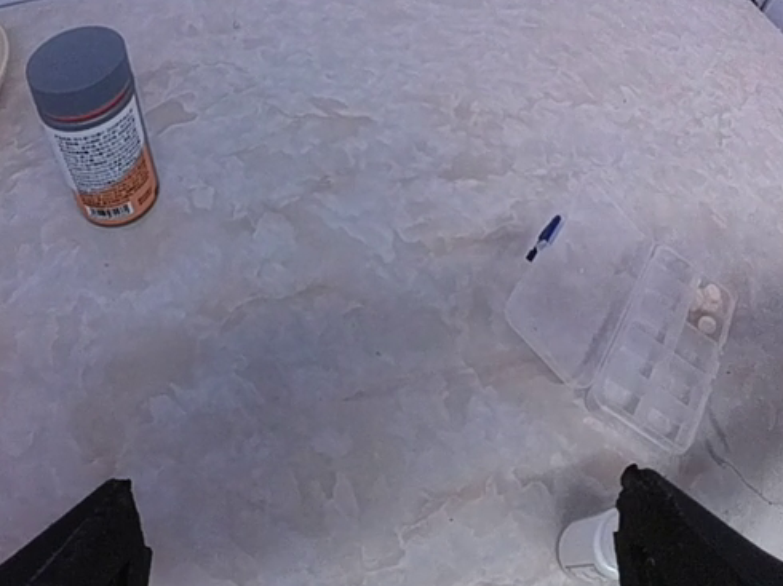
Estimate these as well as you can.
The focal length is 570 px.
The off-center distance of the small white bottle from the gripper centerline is 9.4 centimetres right.
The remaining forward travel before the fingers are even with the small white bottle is 6.6 centimetres.
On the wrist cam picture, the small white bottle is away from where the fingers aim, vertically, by 13.4 centimetres down.
